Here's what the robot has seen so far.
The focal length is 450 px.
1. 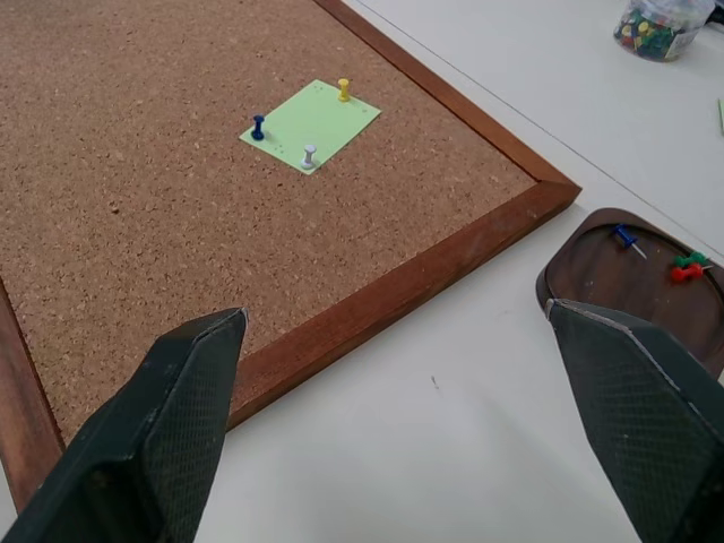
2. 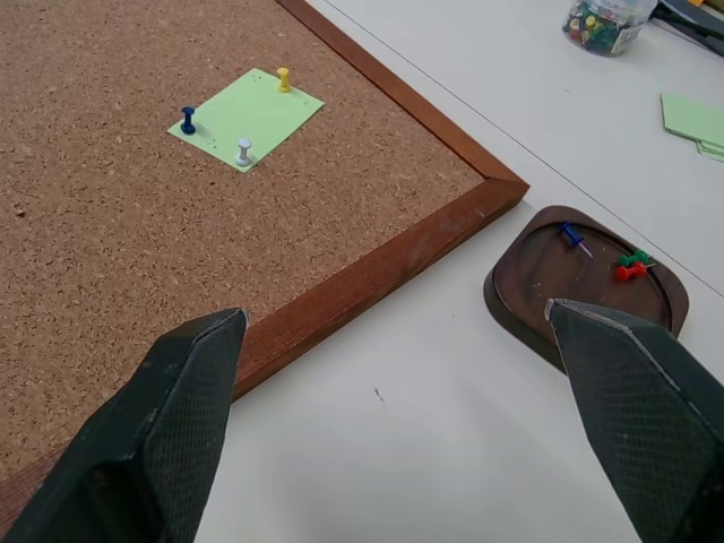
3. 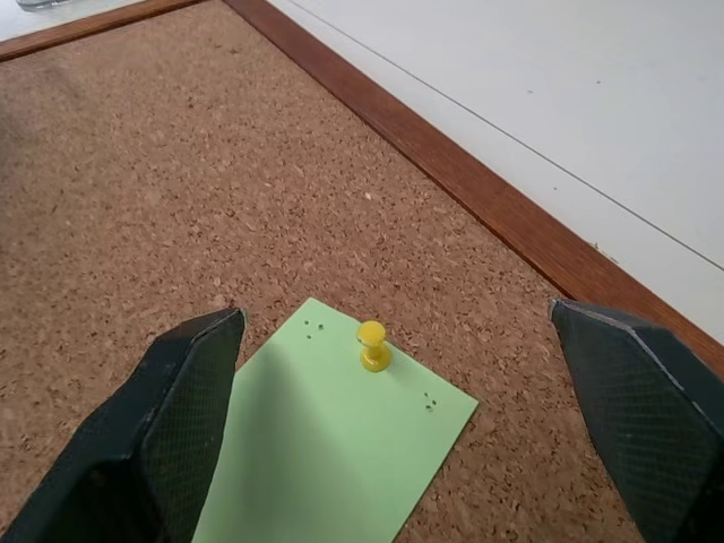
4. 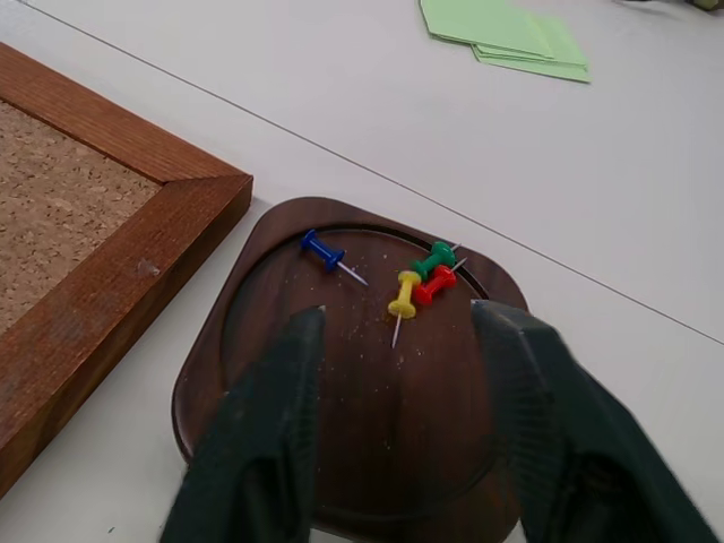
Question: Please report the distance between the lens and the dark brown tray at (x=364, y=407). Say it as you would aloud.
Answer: one hundred twenty-two millimetres

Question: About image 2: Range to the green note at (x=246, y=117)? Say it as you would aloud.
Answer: two hundred forty-two millimetres

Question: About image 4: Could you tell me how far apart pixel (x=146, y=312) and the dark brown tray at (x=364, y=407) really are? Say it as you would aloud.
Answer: sixty-five millimetres

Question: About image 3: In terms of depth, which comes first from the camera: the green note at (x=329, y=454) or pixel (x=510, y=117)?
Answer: the green note at (x=329, y=454)

